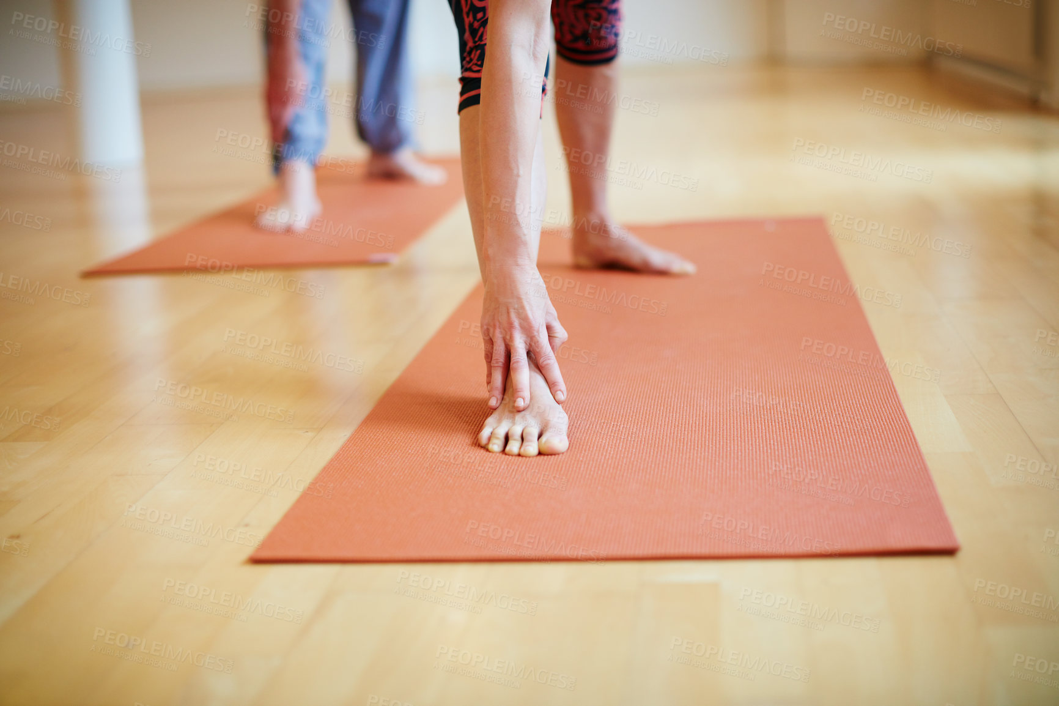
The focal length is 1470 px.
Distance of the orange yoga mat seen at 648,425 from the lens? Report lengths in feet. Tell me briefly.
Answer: Roughly 5.0 ft.
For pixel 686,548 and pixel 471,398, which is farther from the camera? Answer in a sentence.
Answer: Pixel 471,398 is further.
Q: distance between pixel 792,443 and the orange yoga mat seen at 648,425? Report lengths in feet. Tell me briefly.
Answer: Somewhere around 0.5 ft.
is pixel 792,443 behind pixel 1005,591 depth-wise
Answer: yes
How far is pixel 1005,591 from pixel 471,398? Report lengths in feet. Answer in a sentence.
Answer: It's about 2.1 ft.
